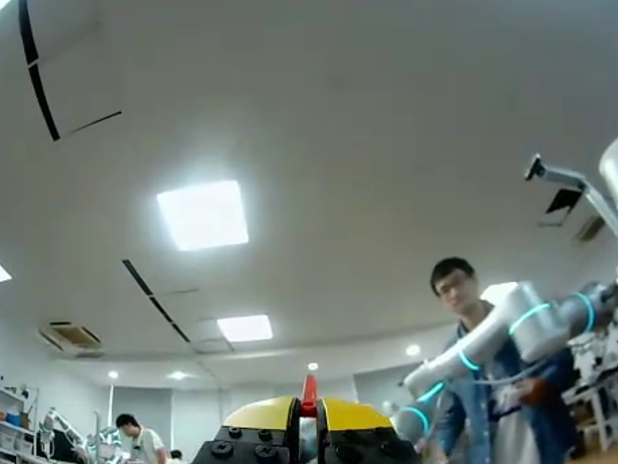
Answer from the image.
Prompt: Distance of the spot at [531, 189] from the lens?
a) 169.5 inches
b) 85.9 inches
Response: b

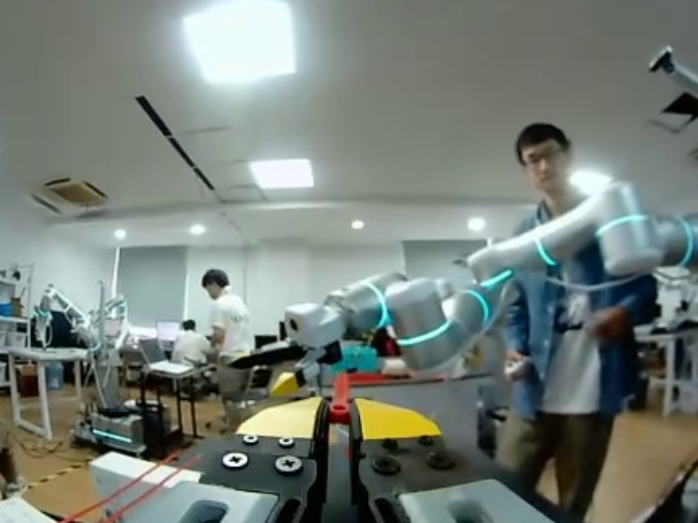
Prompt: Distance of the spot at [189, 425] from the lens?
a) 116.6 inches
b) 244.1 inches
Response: a

